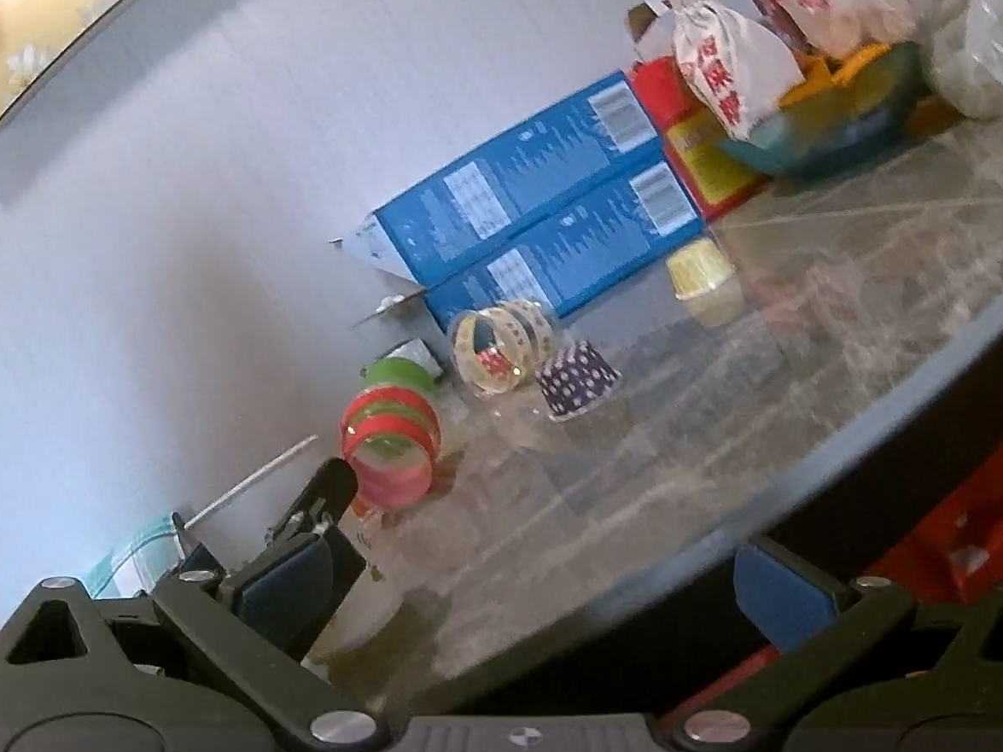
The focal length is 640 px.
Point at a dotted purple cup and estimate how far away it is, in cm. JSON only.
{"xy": [581, 380], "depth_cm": 35.6}
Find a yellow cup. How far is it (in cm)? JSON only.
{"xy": [701, 273], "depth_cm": 43.1}
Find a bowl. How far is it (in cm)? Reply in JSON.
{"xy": [825, 136], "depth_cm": 48.6}
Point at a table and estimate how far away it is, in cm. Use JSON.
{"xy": [842, 299], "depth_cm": 27.6}
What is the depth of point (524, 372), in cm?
50.2
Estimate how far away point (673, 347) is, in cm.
36.2
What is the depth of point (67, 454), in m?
0.884
